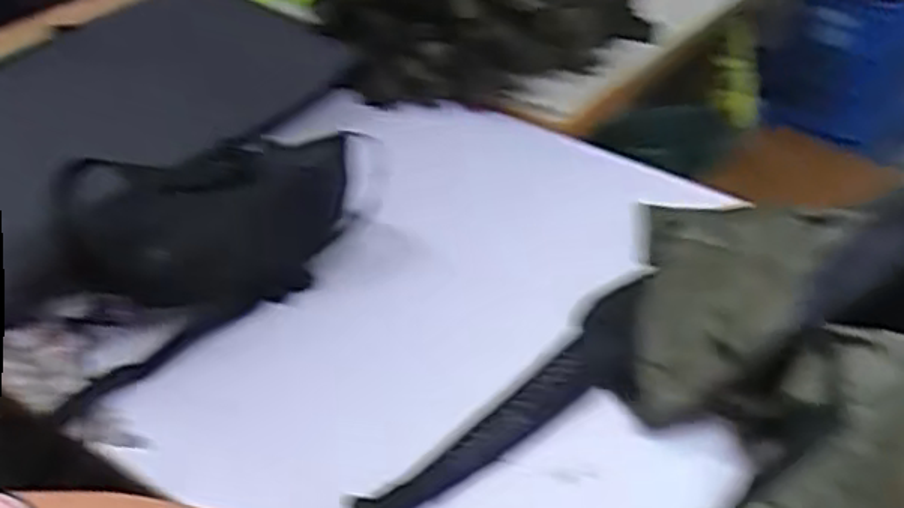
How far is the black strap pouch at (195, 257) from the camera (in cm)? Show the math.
Endpoints: (55, 205), (344, 205)
True size ~ 24.1 cm
Apparent size = 344 - 55 = 289 px
Focal length ~ 940 px
Distance from the camera = focal length * true size / apparent size = 940 * 24.1 / 289 = 78.4 cm
